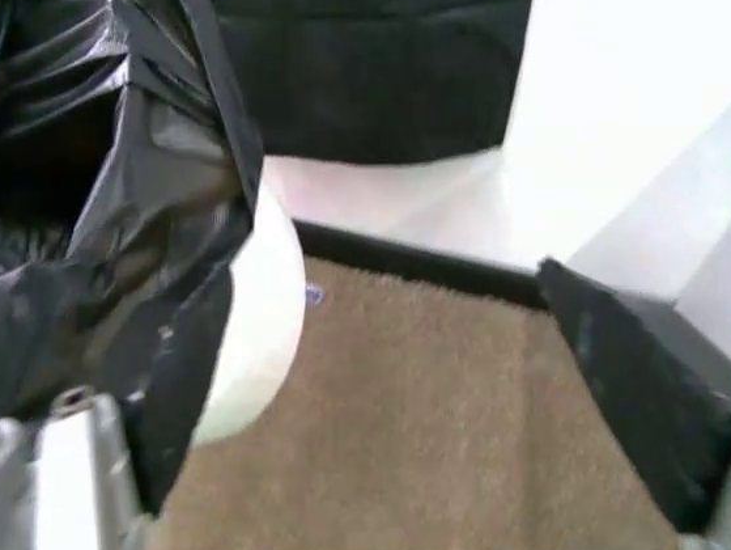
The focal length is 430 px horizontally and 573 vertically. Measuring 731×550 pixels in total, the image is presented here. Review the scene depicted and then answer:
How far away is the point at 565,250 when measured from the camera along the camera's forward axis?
0.411 meters

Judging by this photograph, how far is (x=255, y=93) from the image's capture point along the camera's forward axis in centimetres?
40.4

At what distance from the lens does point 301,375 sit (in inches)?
22.27

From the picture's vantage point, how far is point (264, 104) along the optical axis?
407 mm

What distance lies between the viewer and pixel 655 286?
404mm
